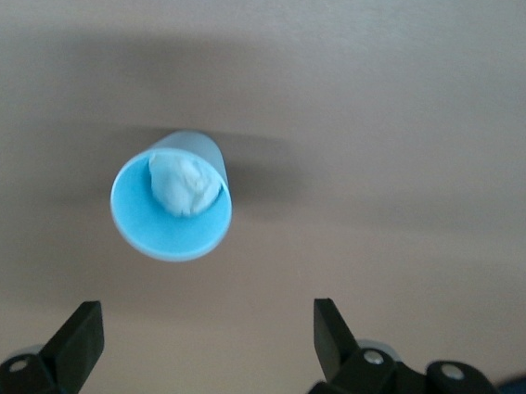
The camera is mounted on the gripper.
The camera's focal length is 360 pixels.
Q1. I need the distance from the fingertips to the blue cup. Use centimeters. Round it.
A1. About 10 centimeters

